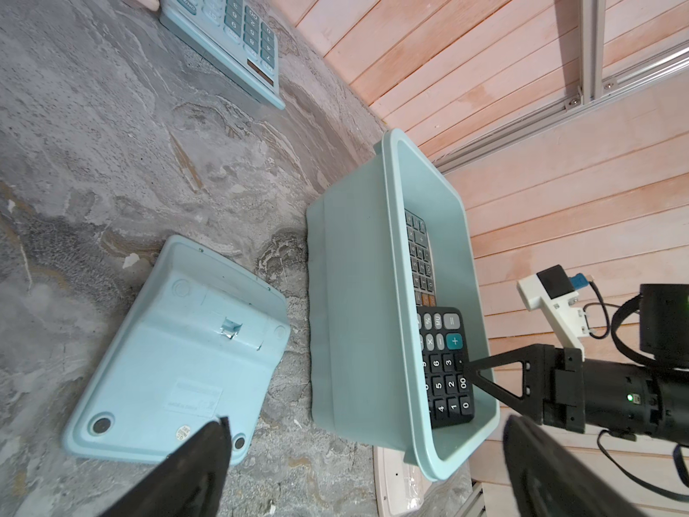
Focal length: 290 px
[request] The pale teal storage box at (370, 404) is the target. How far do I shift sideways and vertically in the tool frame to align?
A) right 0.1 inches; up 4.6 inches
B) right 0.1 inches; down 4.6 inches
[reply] B) right 0.1 inches; down 4.6 inches
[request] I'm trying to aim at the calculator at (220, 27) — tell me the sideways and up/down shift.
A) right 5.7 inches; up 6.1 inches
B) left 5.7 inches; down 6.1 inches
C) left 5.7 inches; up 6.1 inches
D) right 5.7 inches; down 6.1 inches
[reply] C) left 5.7 inches; up 6.1 inches
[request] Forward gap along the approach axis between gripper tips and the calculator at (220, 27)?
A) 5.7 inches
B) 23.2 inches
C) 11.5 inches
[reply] C) 11.5 inches
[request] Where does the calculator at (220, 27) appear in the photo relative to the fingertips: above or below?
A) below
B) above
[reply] B) above
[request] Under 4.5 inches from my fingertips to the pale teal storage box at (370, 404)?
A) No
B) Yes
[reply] A) No
